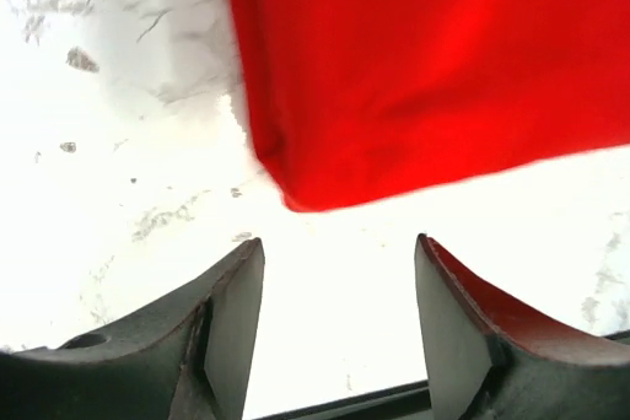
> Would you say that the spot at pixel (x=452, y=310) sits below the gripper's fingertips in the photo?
yes
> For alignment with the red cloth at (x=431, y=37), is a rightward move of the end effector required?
yes
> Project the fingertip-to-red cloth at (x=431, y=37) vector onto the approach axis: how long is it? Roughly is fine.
0.09 metres
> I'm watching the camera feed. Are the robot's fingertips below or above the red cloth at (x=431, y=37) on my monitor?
below
